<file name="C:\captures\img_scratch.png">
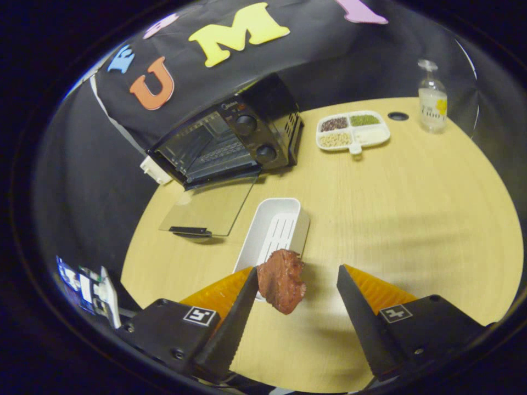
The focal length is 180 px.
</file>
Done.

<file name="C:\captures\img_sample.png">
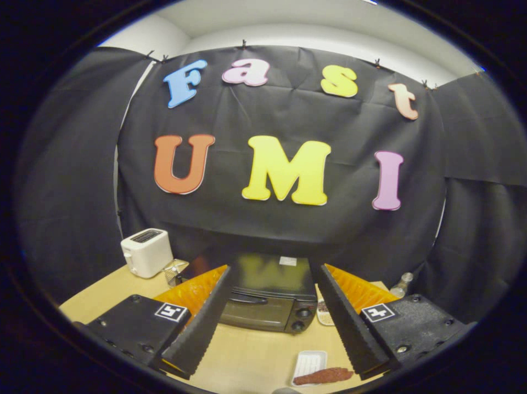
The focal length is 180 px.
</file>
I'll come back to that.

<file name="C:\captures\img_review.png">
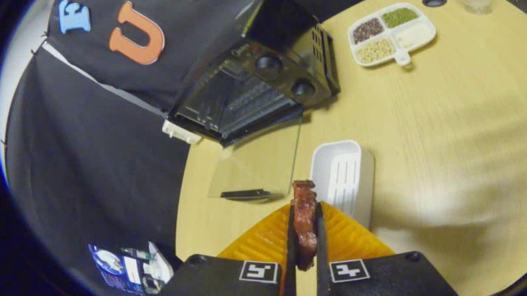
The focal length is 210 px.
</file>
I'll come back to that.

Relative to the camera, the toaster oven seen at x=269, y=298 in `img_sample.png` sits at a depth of 31cm.
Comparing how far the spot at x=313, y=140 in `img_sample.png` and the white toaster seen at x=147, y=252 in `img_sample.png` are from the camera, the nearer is the white toaster seen at x=147, y=252 in `img_sample.png`.
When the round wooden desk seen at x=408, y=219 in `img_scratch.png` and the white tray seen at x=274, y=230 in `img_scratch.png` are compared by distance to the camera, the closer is the round wooden desk.
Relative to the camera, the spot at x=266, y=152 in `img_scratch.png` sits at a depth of 31cm.
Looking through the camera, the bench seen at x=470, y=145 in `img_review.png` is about 15cm away.
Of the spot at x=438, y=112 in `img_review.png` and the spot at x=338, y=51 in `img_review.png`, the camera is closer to the spot at x=438, y=112 in `img_review.png`.
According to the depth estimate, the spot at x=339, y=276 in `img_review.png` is 6cm from the camera.
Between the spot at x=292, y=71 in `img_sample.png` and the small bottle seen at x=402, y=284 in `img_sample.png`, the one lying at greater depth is the spot at x=292, y=71 in `img_sample.png`.
